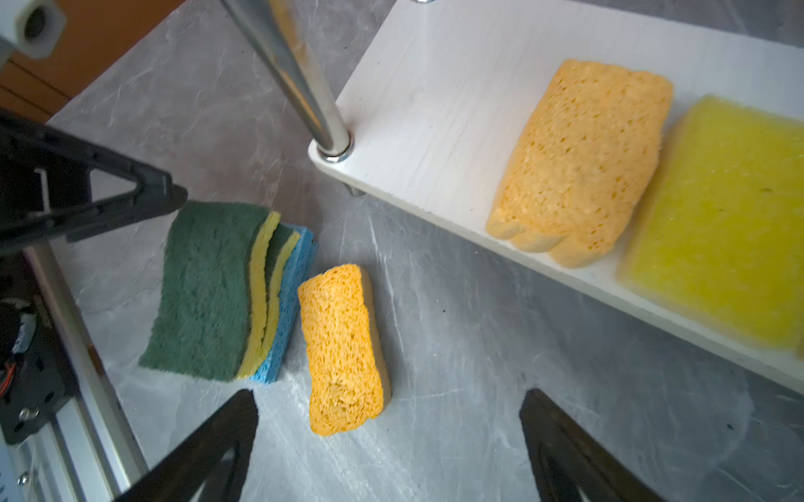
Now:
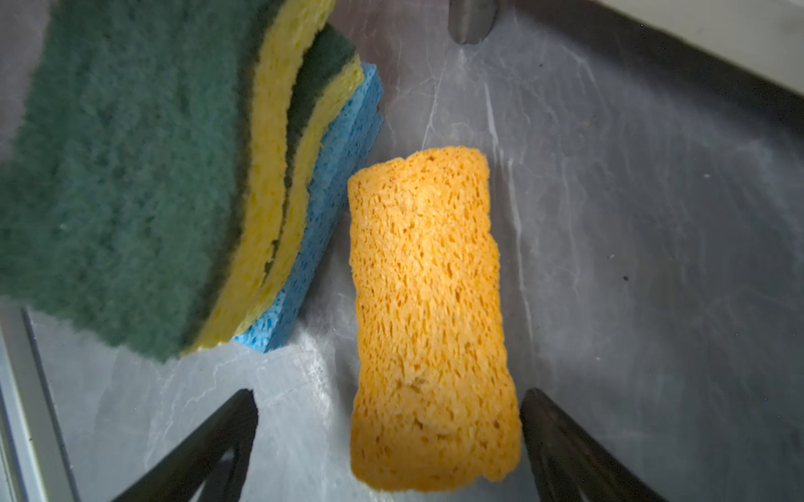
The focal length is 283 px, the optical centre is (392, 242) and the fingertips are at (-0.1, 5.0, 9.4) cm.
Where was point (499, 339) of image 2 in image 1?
[371, 353]
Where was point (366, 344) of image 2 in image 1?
[313, 368]
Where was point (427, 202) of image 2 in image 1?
[335, 293]
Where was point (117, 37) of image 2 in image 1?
[194, 259]
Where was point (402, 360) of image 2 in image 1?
[330, 372]
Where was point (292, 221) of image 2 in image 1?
[271, 315]
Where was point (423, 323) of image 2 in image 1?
[338, 352]
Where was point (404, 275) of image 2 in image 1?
[327, 331]
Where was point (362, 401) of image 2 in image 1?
[313, 395]
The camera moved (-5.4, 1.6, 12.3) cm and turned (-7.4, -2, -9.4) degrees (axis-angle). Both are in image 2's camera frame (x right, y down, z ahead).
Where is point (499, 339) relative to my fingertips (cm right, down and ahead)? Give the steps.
In image 1: (371, 353)
Lens distortion: small
With the camera's turn undone = (371, 353) rotated by (7.4, 2, 9.4) degrees = (367, 309)
Shift in x = 367 - 499 = -132 px
Pixels from centre = 367 - 392 = -25 px
Depth = (focal length * move right - pixels from centre * move ahead) / shift = (283 * (-5.4) - (-25) * 12.3) / (-132) = (-1528.2 - (-307.5)) / (-132) = -1220.7 / (-132) = 9.2 cm
Right of the camera ~ 3.5 cm
Down from the camera ~ 3.0 cm
Offset = (right, down, depth) - fingertips = (3.5, 3.0, 9.2) - (-0.1, 5.0, 9.4) = (3.6, -2.0, -0.2) cm
Is that point where the fingertips would close? no
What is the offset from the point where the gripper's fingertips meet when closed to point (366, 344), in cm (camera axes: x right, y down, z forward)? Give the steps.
In image 1: (313, 368)
Lens distortion: small
With the camera's turn undone = (313, 368) rotated by (7.4, 2, 9.4) degrees = (311, 313)
Shift in x = 311 - 366 = -55 px
Pixels from centre = 311 - 392 = -81 px
Depth = (focal length * move right - pixels from centre * move ahead) / shift = (283 * (-5.4) - (-81) * 12.3) / (-55) = (-1528.2 - (-996.3)) / (-55) = -531.9 / (-55) = 9.7 cm
Right of the camera ~ -0.9 cm
Down from the camera ~ 3.3 cm
Offset = (right, down, depth) - fingertips = (-0.9, 3.3, 9.7) - (-0.1, 5.0, 9.4) = (-0.8, -1.7, 0.3) cm
Is that point where the fingertips would close? maybe
